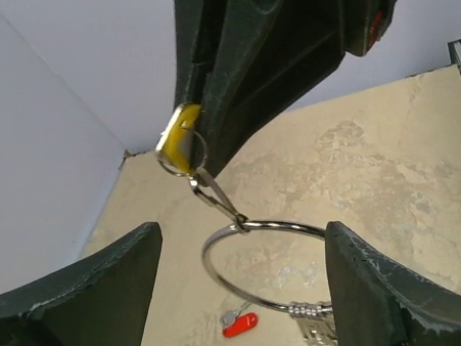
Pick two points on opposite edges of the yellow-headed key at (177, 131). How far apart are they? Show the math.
Physical size ~ 2.2 cm
Opposite edges: (175, 168), (179, 107)
Apparent size = sqrt((179 - 175)**2 + (168 - 107)**2) = 61 px
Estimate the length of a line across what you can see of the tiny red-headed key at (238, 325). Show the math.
Physical size ~ 5.1 cm
Opposite edges: (222, 334), (257, 316)
Apparent size = sqrt((257 - 222)**2 + (334 - 316)**2) = 39 px
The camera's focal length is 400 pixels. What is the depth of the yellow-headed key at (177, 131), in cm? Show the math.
Depth = focal length * physical size / apparent size = 400 * 2.2 / 61 = 14.4 cm
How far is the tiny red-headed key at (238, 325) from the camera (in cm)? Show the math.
Depth = focal length * physical size / apparent size = 400 * 5.1 / 39 = 52.3 cm
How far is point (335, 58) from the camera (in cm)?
16.1
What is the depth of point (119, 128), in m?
0.923
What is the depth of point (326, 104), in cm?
73.4
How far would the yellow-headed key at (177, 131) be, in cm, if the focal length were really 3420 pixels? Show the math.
Depth = focal length * physical size / apparent size = 3420 * 2.2 / 61 = 123.3 cm
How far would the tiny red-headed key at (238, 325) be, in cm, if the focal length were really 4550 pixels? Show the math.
Depth = focal length * physical size / apparent size = 4550 * 5.1 / 39 = 595.0 cm
